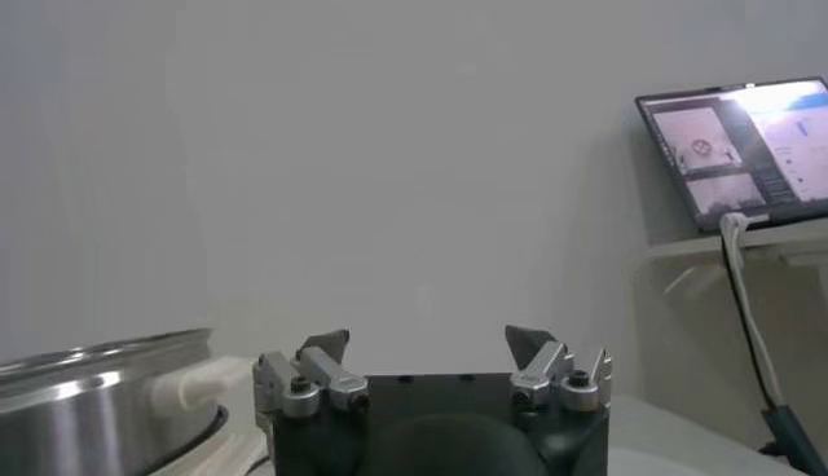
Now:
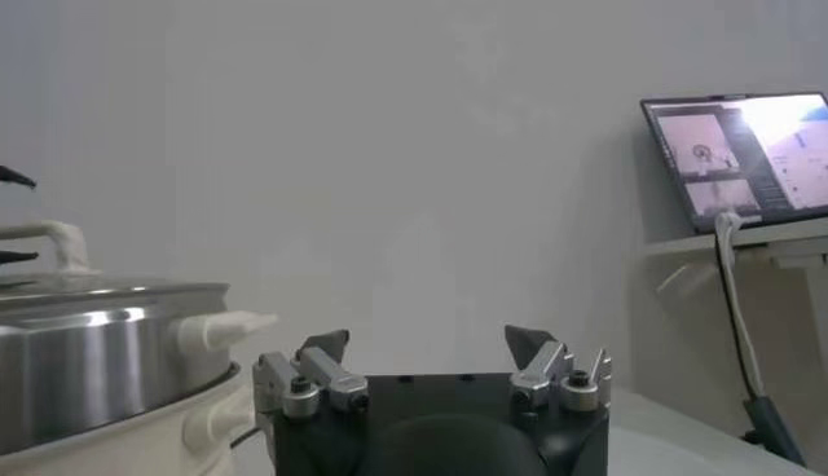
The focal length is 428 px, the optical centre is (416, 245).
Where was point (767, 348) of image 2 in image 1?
[782, 348]
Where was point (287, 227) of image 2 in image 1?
[280, 251]
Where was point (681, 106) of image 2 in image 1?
[677, 101]
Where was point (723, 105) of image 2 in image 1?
[721, 97]
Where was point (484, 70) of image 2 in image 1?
[472, 77]
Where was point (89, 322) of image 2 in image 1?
[58, 396]
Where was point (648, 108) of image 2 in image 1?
[644, 104]
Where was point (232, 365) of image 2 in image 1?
[219, 412]
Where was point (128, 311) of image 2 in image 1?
[101, 376]
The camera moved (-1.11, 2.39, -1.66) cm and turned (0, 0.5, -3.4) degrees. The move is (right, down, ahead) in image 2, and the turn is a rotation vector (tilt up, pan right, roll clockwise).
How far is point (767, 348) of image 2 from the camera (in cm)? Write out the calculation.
Match in image 1: (782, 348)
Lens distortion: small
With the camera's turn undone = (782, 348) rotated by (0, -0.5, 3.4) degrees = (769, 369)
Shift in y = 369 - 348 = 21 px
Pixels from centre = 369 - 245 = 124 px
Depth = (focal length × move down - pixels from centre × move ahead) / shift = (428 × 2.39 - 124 × (-1.66)) / 21 = (1022.92 - (-205.84)) / 21 = 1228.76 / 21 = 58.5 cm
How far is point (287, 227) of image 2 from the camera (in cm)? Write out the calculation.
Match in image 1: (280, 251)
Lens distortion: small
With the camera's turn undone = (280, 251) rotated by (0, -0.5, 3.4) degrees = (276, 243)
Shift in y = 243 - 227 = 16 px
Pixels from centre = 243 - 245 = -2 px
Depth = (focal length × move down - pixels from centre × move ahead) / shift = (428 × 2.39 - (-2) × (-1.66)) / 16 = (1022.92 - 3.32) / 16 = 1019.6 / 16 = 63.7 cm
